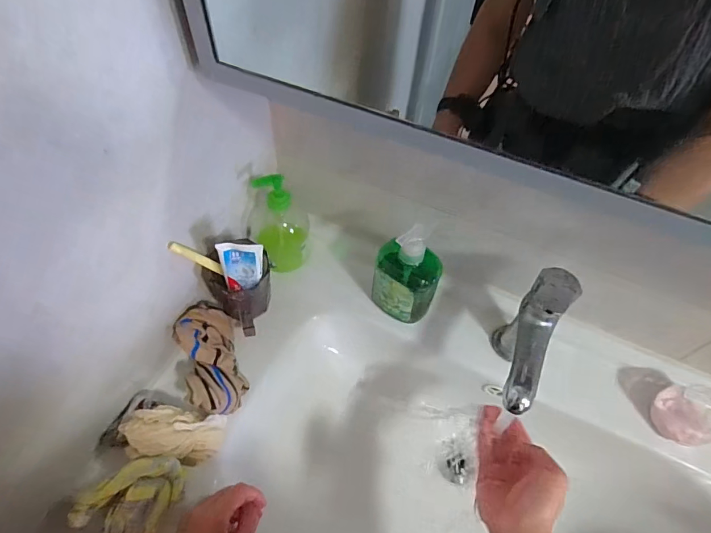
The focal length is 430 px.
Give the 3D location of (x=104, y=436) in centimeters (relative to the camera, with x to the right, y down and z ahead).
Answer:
(-29.2, 19.8, 49.3)

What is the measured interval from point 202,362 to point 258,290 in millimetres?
111

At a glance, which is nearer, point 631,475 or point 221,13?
point 221,13

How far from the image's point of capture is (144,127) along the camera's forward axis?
37.7 cm

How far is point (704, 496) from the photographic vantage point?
1.653 feet

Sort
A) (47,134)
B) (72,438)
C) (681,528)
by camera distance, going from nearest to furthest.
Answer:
(47,134) < (72,438) < (681,528)

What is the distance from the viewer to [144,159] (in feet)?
1.29

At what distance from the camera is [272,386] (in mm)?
604

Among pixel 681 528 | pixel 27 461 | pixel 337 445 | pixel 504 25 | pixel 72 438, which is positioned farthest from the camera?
pixel 504 25

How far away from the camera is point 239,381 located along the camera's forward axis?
534mm

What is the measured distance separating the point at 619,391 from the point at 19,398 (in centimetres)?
67.0

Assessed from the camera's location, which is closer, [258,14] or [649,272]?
[258,14]

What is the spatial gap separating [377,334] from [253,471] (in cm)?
25.7

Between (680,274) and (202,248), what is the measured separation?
54.9 cm

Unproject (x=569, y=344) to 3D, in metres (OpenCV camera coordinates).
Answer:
(0.281, 0.103, 0.586)

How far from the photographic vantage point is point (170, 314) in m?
0.52

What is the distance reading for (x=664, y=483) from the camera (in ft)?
1.71

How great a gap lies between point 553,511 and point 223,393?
1.174 feet

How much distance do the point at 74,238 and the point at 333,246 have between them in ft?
1.23

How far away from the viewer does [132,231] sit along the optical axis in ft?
1.34

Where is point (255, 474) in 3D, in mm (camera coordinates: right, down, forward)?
(-133, 275, 567)

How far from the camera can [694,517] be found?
1.635 feet

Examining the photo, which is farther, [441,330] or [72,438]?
[441,330]
